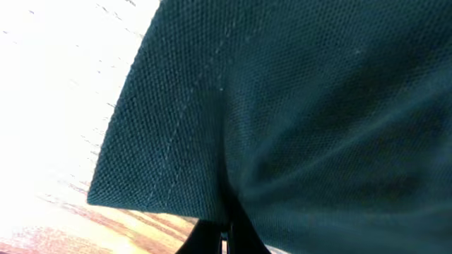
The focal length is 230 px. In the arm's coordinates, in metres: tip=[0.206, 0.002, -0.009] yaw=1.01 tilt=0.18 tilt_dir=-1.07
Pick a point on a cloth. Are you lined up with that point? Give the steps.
Cloth: at (306, 80)
Going straight down, the gripper lands at: (225, 197)
Error right in the picture: about 0.023 m
Error up in the picture: about 0.055 m
Picture right, in the arm's axes = (cos(yaw), sin(yaw)) = (cos(1.01), sin(1.01)) = (0.532, 0.847)
Picture up, in the arm's axes = (-sin(yaw), cos(yaw)) = (-0.847, 0.532)
Move = error right * picture right + error up * picture up = 0.023 * (0.532, 0.847) + 0.055 * (-0.847, 0.532) = (-0.034, 0.049) m
Target = tip + move = (0.206, 0.002) + (-0.034, 0.049) = (0.172, 0.051) m
Length of the move = sqrt((-0.034)^2 + 0.049^2) = 0.060 m
Lined up (within 0.02 m)? 0.060 >= 0.02, so no
